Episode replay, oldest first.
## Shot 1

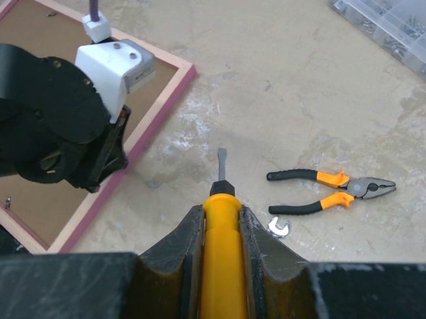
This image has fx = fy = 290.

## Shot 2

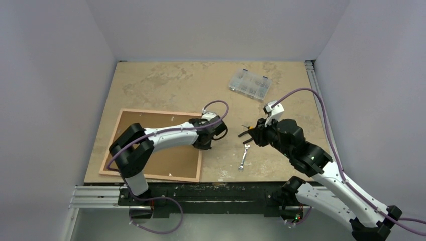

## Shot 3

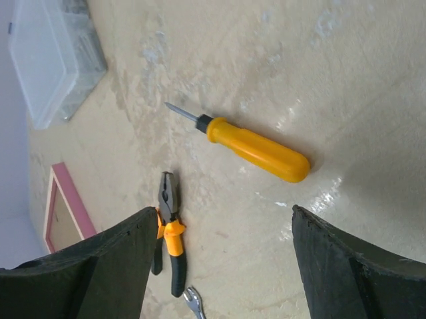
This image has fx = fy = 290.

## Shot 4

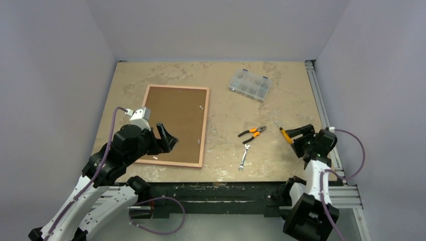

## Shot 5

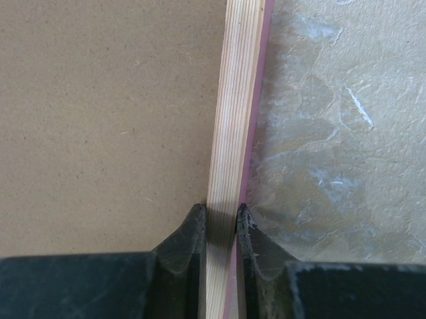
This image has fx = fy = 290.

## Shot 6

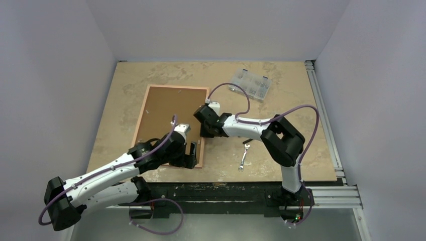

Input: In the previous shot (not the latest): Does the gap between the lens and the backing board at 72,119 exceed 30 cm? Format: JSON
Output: {"value": false}
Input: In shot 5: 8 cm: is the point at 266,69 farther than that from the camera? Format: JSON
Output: {"value": true}
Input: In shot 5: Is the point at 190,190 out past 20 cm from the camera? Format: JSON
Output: {"value": false}
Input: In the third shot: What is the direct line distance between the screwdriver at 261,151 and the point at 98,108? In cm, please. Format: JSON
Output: {"value_cm": 27}
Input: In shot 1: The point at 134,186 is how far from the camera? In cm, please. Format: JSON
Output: {"value_cm": 40}
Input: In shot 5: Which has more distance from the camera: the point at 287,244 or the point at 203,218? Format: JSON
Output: {"value": "point at 287,244"}
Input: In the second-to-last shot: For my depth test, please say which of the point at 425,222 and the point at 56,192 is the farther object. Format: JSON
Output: {"value": "point at 56,192"}
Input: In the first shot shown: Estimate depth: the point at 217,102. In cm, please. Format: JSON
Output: {"value_cm": 41}
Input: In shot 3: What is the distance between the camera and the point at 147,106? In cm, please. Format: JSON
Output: {"value_cm": 28}
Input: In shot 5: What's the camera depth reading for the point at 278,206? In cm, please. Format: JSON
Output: {"value_cm": 15}
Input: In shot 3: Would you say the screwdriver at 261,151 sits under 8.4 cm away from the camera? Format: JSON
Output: {"value": false}
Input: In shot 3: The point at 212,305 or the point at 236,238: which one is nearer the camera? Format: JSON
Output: {"value": "point at 236,238"}
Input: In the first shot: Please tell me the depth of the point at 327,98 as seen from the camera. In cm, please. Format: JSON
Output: {"value_cm": 37}
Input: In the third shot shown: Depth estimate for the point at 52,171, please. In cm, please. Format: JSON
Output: {"value_cm": 53}
